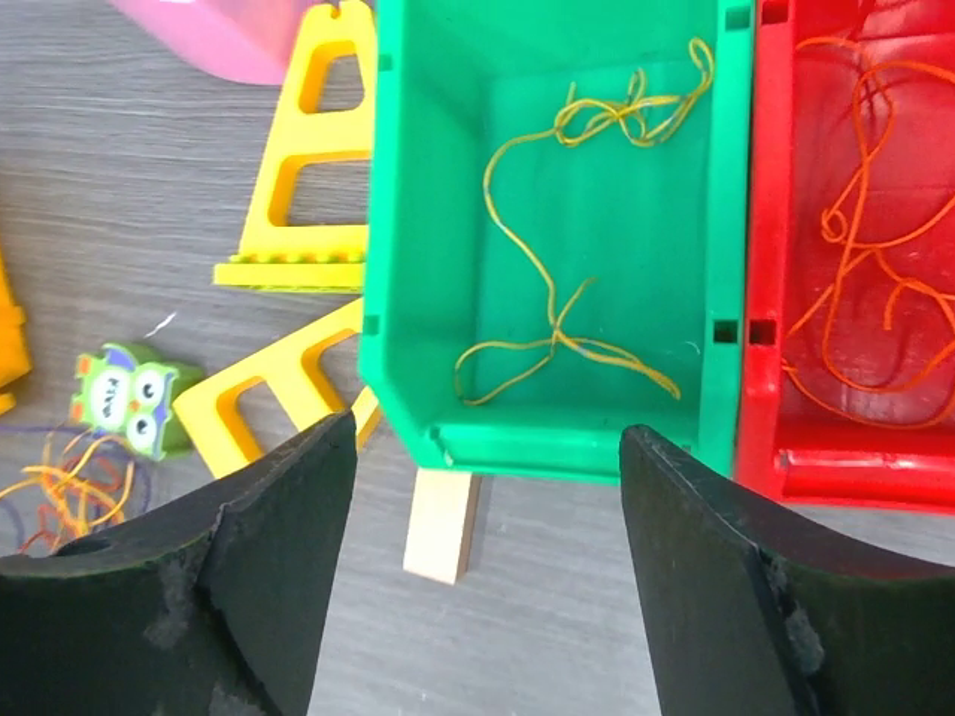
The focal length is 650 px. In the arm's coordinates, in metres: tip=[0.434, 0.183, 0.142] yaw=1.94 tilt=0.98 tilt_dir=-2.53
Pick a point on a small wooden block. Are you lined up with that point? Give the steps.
Small wooden block: pixel (448, 491)
Spot straight below the gripper: (573, 419)
Offset right in the picture ~ -0.061 m
Offset up in the picture ~ -0.032 m
Picture right, in the arm's axes = (cos(yaw), sin(yaw)) = (cos(1.94), sin(1.94)) = (-0.361, 0.933)
Picture up, in the arm's axes = (-sin(yaw), cos(yaw)) = (-0.933, -0.361)
Move = offset right * picture right + offset up * picture up = -0.061 * (-0.361, 0.933) + (-0.032) * (-0.933, -0.361) = (0.052, -0.045) m
Target = tip + move = (0.434, 0.183) + (0.052, -0.045) = (0.486, 0.138) m
Length of the move = sqrt(0.052**2 + (-0.045)**2) = 0.069 m
Lined up (within 0.02 m)? 0.069 >= 0.02, so no
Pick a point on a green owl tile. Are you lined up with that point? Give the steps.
Green owl tile: pixel (132, 381)
Spot straight below the gripper: (573, 419)
Offset right in the picture ~ -0.235 m
Offset up in the picture ~ 0.015 m
Picture right, in the arm's axes = (cos(yaw), sin(yaw)) = (cos(1.94), sin(1.94)) = (-0.361, 0.933)
Picture up, in the arm's axes = (-sin(yaw), cos(yaw)) = (-0.933, -0.361)
Move = offset right * picture right + offset up * picture up = -0.235 * (-0.361, 0.933) + 0.015 * (-0.933, -0.361) = (0.071, -0.225) m
Target = tip + move = (0.434, 0.183) + (0.071, -0.225) = (0.505, -0.042) m
Length of the move = sqrt(0.071**2 + (-0.225)**2) = 0.236 m
Lined up (within 0.02 m)? 0.236 >= 0.02, so no
